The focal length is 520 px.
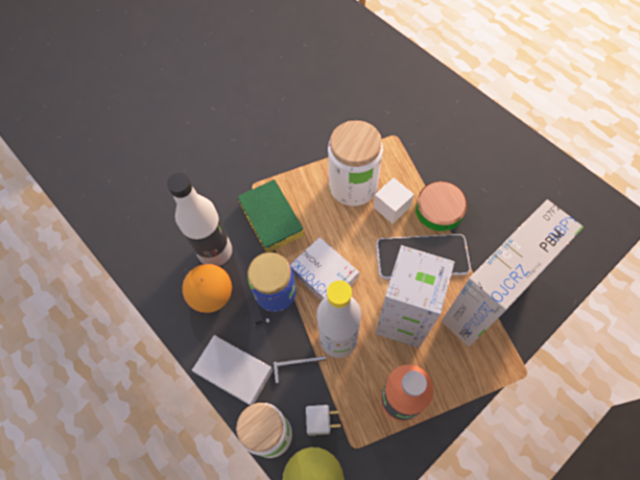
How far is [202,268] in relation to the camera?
82.0 cm

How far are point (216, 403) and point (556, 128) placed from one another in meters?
1.618

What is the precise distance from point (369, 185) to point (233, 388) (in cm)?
39.2

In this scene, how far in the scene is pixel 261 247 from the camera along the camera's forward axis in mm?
904

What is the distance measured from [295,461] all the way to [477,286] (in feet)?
1.103

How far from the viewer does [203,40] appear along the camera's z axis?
1111 mm

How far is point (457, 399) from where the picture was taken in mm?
787

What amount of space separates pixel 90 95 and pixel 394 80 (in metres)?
0.621

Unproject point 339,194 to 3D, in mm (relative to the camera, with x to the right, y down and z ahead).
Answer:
(33, -80, 905)

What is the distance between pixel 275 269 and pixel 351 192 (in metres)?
0.201

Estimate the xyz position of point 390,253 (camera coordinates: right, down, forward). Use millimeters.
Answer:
(119, 24, 881)

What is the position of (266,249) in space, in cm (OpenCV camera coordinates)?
(-9.1, 1.5, 88.0)

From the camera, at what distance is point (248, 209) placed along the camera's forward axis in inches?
35.53

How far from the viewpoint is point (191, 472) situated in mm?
1436

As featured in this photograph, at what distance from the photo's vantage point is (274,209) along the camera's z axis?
2.956 feet

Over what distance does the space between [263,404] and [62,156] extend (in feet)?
2.140

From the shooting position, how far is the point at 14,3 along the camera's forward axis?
117.7cm

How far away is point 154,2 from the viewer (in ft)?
3.820
